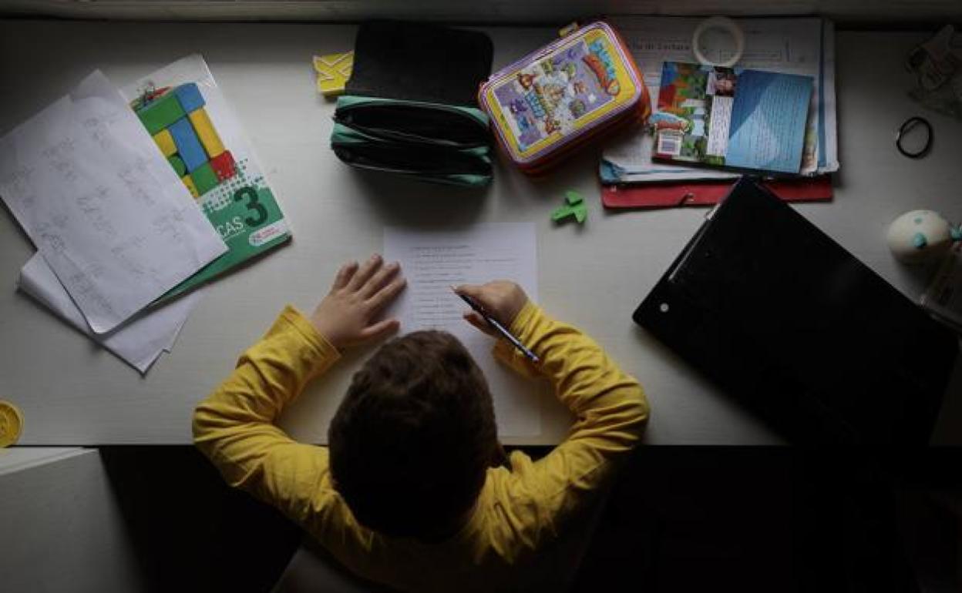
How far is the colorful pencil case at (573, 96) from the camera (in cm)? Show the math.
Opposite edges: (495, 134), (633, 58)
Real size ≈ 20.5 cm
Apparent size = sqrt((633 - 495)^2 + (134 - 58)^2) = 158 px
Focal length ≈ 740 px
Depth = focal length * real size / apparent size = 740 * 20.5 / 158 = 96.0 cm
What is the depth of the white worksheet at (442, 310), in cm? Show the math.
Opposite edges: (504, 223), (504, 441)
Real size ≈ 28.8 cm
Apparent size = 441 - 223 = 218 px
Depth = focal length * real size / apparent size = 740 * 28.8 / 218 = 97.8 cm
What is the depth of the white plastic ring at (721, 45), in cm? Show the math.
Opposite edges: (691, 42), (745, 42)
Real size ≈ 7.3 cm
Apparent size = 745 - 691 = 54 px
Depth = focal length * real size / apparent size = 740 * 7.3 / 54 = 100.0 cm
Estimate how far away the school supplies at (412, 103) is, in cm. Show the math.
Opposite edges: (414, 21), (414, 176)
Real size ≈ 20.4 cm
Apparent size = 176 - 21 = 155 px
Depth = focal length * real size / apparent size = 740 * 20.4 / 155 = 97.4 cm
